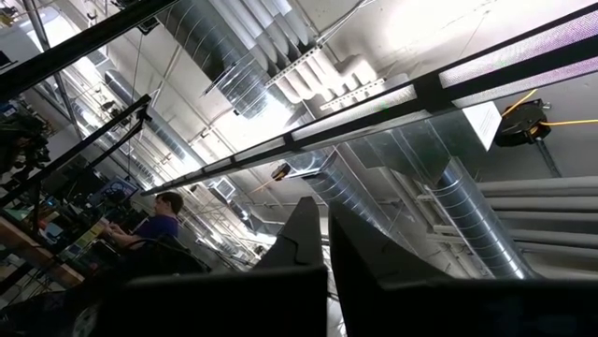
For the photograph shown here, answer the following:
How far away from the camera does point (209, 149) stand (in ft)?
17.198

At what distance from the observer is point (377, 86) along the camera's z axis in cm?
230.3

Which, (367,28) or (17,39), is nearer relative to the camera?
(367,28)

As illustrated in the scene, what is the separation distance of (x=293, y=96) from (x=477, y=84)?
1.632 meters

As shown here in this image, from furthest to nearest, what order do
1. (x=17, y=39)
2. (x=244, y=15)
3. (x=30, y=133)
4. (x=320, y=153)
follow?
(x=17, y=39), (x=320, y=153), (x=244, y=15), (x=30, y=133)

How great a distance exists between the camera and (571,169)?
201.2 cm

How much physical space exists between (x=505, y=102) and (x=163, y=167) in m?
5.472

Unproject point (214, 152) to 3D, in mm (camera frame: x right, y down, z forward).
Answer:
(-1422, -260, 5226)

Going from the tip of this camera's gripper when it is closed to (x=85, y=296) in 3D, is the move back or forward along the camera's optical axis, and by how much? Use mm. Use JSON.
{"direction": "forward", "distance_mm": 654}

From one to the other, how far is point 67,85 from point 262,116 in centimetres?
372.8

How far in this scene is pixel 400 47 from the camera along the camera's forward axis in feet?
7.073

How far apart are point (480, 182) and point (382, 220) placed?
127.5 centimetres

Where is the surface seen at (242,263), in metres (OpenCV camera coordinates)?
(-1.085, 1.903, 6.017)

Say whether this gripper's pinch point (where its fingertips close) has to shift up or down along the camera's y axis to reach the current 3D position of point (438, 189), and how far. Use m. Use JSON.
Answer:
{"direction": "down", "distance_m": 0.139}

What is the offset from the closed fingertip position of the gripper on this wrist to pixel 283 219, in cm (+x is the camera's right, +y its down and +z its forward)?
(-26.7, 95.8, 560.2)

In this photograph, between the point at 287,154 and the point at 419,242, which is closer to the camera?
the point at 287,154

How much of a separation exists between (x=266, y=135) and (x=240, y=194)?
2603 mm

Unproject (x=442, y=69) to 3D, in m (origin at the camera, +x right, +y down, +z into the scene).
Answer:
(0.643, -0.431, 1.338)

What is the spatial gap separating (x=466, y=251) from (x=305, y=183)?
2107mm

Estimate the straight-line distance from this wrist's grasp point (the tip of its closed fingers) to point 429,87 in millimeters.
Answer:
1444

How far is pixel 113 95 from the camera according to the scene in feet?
16.779

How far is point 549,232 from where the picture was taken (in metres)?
2.390

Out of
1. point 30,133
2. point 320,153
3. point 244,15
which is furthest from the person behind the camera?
point 320,153

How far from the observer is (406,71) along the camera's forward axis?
226.5 cm

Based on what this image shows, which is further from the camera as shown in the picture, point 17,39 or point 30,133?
point 17,39

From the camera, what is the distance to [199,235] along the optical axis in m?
5.851

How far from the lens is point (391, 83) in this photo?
86.23 inches
